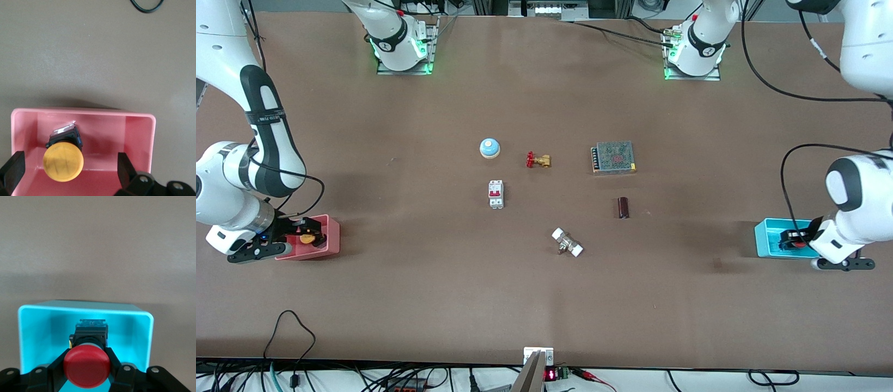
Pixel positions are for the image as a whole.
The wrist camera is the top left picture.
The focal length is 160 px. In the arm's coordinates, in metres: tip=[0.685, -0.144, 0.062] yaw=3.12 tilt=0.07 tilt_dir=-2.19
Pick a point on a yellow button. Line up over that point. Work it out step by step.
Yellow button: pixel (63, 161)
Spot straight below the gripper: (72, 156)
Offset right in the image: about -0.009 m
Offset up in the image: about 0.003 m
Image right, in the arm's axes = (cos(yaw), sin(yaw)) = (cos(3.12), sin(3.12)) = (-1.000, 0.022)
Image up, in the arm's axes = (-sin(yaw), cos(yaw)) = (-0.022, -1.000)
Move = offset right * image right + offset up * image up = -0.009 * (-1.000, 0.022) + 0.003 * (-0.022, -1.000) = (0.009, -0.003) m
New position = tip + move = (0.685, -0.144) + (0.009, -0.003) = (0.694, -0.147) m
Length of the move = sqrt(0.009^2 + (-0.003)^2) = 0.009 m
Lined up to begin with (within 0.02 m)? 0.009 < 0.02, so yes
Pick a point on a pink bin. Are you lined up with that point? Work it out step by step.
Pink bin: pixel (82, 112)
Spot straight below the gripper: (72, 156)
Offset right in the image: about 0.010 m
Offset up in the image: about 0.045 m
Image right, in the arm's axes = (cos(yaw), sin(yaw)) = (cos(3.12), sin(3.12)) = (-1.000, 0.022)
Image up, in the arm's axes = (-sin(yaw), cos(yaw)) = (-0.022, -1.000)
Move = offset right * image right + offset up * image up = 0.010 * (-1.000, 0.022) + 0.045 * (-0.022, -1.000) = (-0.011, -0.045) m
New position = tip + move = (0.685, -0.144) + (-0.011, -0.045) = (0.674, -0.189) m
Length of the move = sqrt((-0.011)^2 + (-0.045)^2) = 0.046 m
Lined up (within 0.02 m)? 0.046 >= 0.02, so no
